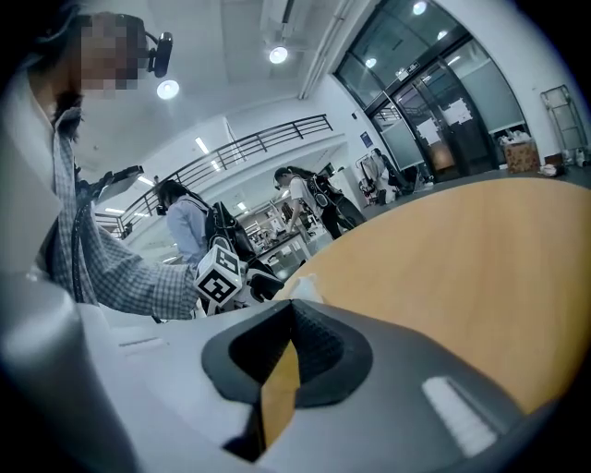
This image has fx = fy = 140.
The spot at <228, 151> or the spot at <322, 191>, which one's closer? The spot at <322, 191>
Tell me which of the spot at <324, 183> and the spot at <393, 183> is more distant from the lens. The spot at <393, 183>
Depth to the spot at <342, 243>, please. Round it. Roughly 0.6 meters
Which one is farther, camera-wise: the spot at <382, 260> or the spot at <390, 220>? The spot at <390, 220>
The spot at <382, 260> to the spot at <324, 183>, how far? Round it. Roughly 1.3 meters
